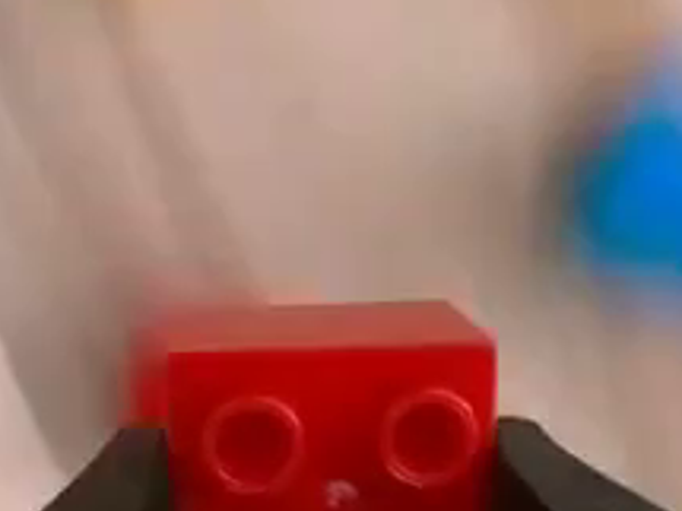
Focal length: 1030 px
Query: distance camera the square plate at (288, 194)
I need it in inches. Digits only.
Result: Square plate not found.
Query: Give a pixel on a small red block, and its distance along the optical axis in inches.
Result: (321, 509), 3.8 inches
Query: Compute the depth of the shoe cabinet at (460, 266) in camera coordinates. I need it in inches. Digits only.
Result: Can't see any shoe cabinet.
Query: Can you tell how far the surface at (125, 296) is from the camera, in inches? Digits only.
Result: 8.5
